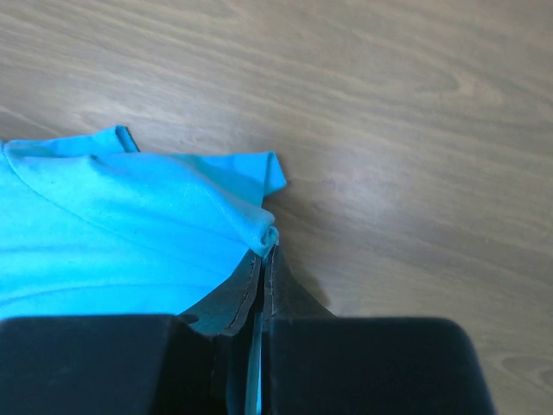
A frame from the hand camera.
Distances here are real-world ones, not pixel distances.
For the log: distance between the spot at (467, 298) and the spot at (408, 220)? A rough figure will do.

Around 7 centimeters.

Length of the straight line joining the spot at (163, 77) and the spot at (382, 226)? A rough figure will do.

Roughly 18 centimeters.

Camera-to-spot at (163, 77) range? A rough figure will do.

Around 23 centimeters.

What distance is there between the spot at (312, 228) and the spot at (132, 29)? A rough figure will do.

They're about 18 centimeters apart.

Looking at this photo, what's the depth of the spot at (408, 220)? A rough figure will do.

About 23 centimeters from the camera.

